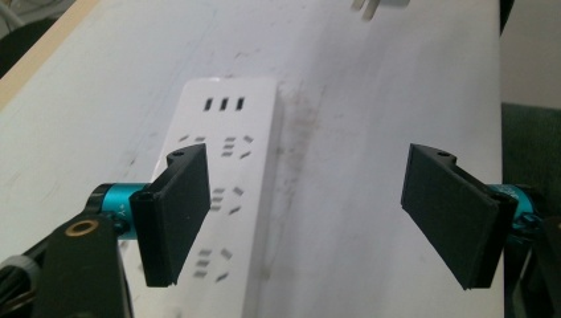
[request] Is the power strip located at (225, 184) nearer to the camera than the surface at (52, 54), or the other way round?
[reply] The power strip located at (225, 184), by the look of it.
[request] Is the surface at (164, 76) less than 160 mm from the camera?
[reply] no
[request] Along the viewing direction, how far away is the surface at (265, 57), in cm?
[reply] The camera is 29.9 cm from the surface at (265, 57).
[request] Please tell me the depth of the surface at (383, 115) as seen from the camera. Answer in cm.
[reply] The camera is 24.2 cm from the surface at (383, 115).
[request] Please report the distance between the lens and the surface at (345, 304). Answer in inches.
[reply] Roughly 7.1 in from the viewpoint.
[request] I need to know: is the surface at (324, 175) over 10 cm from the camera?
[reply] yes
